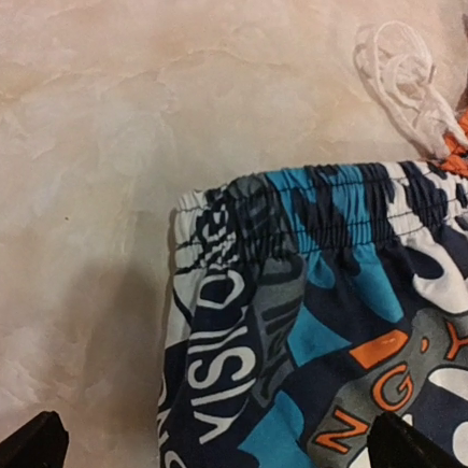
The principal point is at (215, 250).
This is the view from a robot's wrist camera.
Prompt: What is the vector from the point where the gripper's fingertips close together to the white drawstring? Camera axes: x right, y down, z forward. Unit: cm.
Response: (9.7, -14.4, 6.7)

